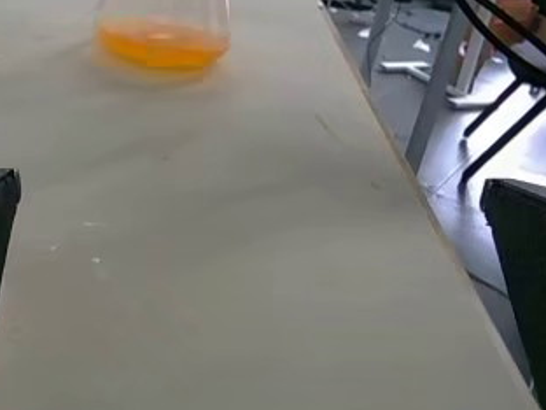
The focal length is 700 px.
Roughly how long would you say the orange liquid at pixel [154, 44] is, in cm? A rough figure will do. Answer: Approximately 8 cm.
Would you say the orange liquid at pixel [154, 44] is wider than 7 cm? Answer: No.
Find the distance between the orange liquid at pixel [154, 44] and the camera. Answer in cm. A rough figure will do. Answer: Approximately 46 cm.
